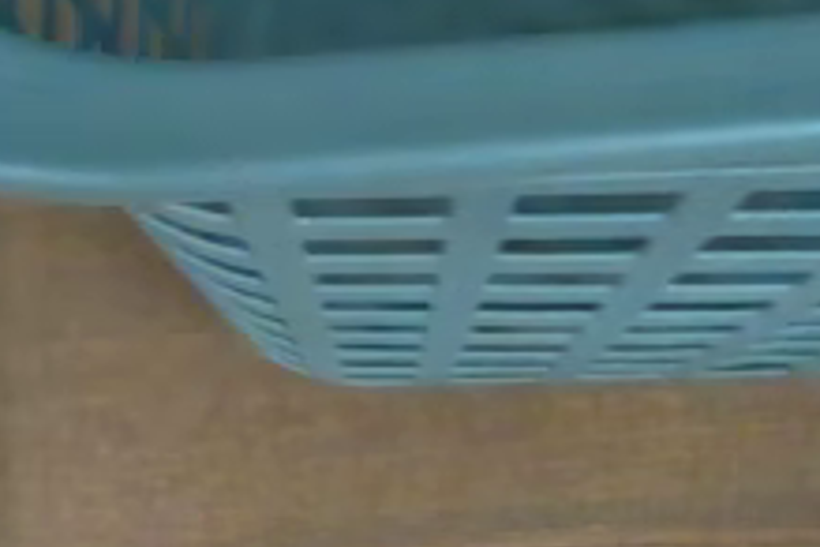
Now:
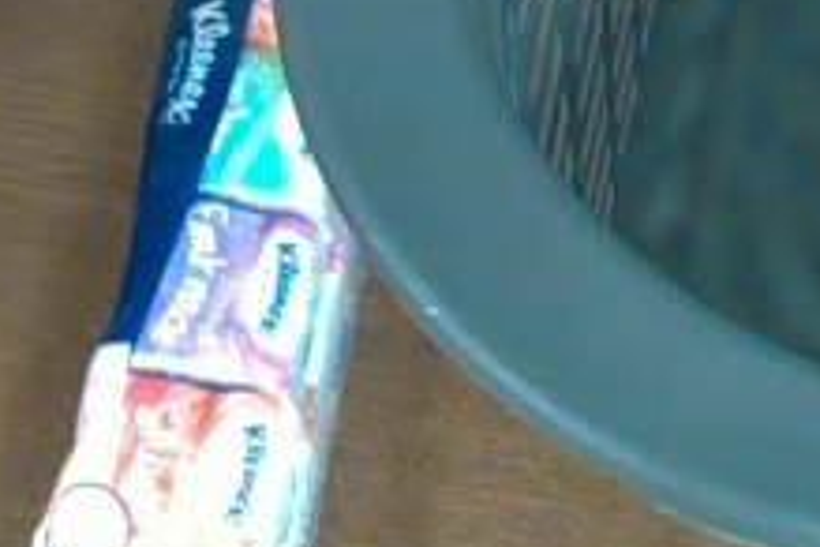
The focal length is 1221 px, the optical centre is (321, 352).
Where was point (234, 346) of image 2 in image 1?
out of view
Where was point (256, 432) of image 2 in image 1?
out of view
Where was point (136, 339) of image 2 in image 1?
out of view
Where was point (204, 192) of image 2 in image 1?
out of view
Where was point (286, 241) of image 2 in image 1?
out of view
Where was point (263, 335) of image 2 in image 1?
out of view
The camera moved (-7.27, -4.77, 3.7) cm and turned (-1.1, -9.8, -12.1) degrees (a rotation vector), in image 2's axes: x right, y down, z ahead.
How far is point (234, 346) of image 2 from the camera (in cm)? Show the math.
Same point in image 1: out of view, so can't triangulate
Depth by eye ≈ 35.3 cm
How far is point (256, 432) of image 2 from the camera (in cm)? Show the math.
Same point in image 1: out of view, so can't triangulate
Depth by eye ≈ 34.7 cm
